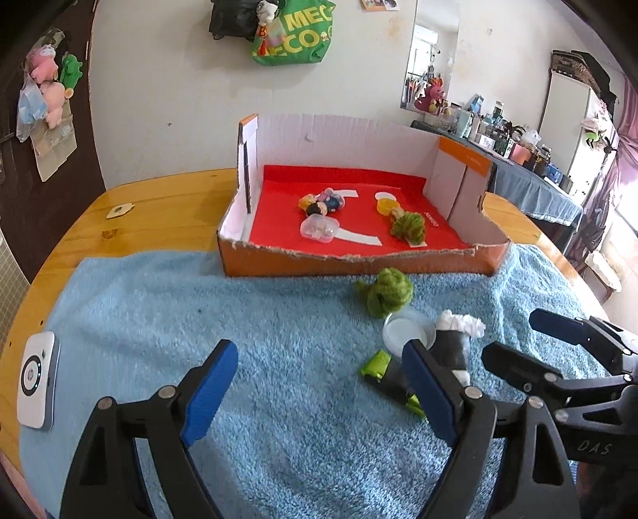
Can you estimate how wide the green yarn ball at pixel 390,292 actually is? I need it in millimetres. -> 35 millimetres
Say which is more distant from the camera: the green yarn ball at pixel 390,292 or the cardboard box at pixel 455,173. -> the cardboard box
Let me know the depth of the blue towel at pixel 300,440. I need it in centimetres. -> 11.6 centimetres
